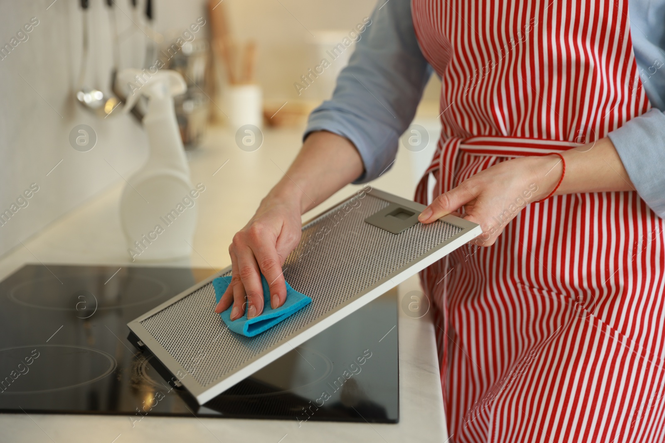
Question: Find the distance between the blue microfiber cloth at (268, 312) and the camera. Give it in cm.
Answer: About 86.6 cm.

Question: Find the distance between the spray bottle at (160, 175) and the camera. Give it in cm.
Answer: About 130.0 cm.

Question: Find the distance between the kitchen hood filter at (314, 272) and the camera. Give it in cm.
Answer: About 93.6 cm.

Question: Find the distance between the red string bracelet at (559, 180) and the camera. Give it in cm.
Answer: About 94.3 cm.

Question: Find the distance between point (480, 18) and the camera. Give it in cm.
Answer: About 101.8 cm.

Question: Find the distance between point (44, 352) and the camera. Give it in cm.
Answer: About 97.7 cm.

